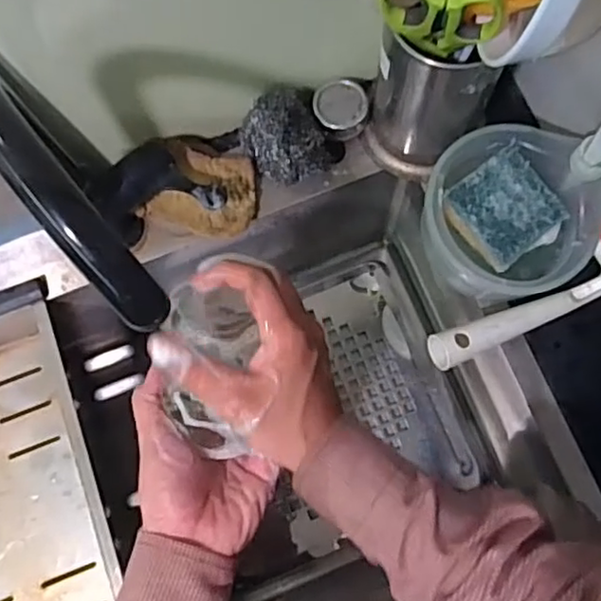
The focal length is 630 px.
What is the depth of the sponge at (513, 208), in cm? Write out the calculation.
Opposite edges: (486, 158), (553, 244)
True size ≈ 8.9 cm
Size in the image = √((553 − 486)² + (244 − 158)²) = 109 px
Depth = focal length × true size ÷ size in the image = 630 × 8.9 ÷ 109 = 51.4 cm
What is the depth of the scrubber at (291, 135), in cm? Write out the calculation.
Opposite edges: (260, 95), (304, 180)
True size ≈ 8.6 cm
Size in the image = √((304 − 260)² + (180 − 95)²) = 96 px
Depth = focal length × true size ÷ size in the image = 630 × 8.6 ÷ 96 = 56.4 cm
